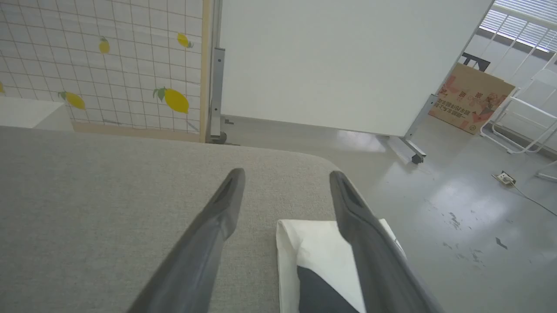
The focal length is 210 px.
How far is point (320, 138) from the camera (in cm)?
119.4
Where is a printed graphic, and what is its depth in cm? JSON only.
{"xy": [176, 101], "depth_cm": 72.9}
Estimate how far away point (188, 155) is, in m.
0.323
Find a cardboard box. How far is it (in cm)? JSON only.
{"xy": [474, 91], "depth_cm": 178.8}
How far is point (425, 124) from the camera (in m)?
1.778
